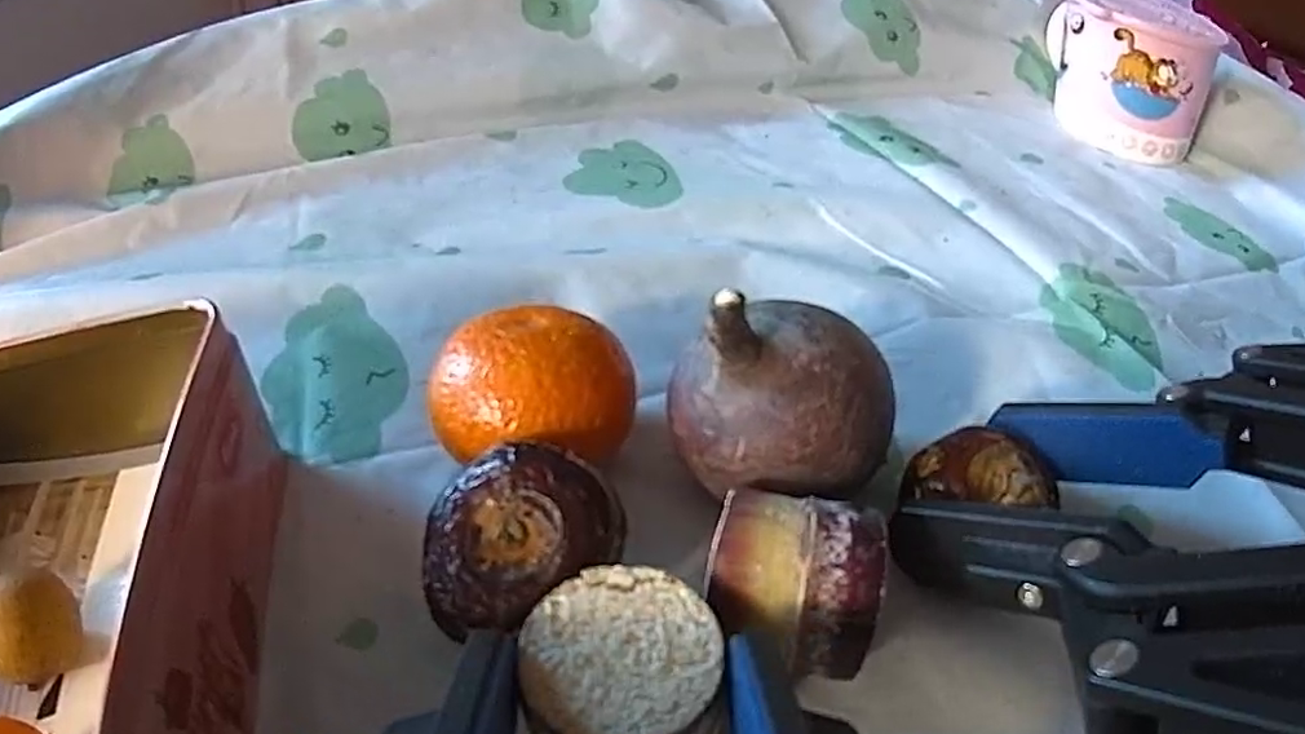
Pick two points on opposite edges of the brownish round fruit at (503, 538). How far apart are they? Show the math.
Actual size ≈ 4.0 cm
Edge pixels: (424, 592), (599, 474)
Apparent size = √((599 - 424)² + (592 - 474)²) = 211 px
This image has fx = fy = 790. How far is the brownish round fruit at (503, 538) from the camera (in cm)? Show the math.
Distance = focal length · actual size / apparent size = 790 · 4.0 / 211 = 15.0 cm
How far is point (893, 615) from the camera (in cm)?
15.4
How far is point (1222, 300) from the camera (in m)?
0.24
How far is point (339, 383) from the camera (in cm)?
20.9
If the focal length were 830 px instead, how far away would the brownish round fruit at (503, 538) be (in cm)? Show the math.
Distance = focal length · actual size / apparent size = 830 · 4.0 / 211 = 15.7 cm
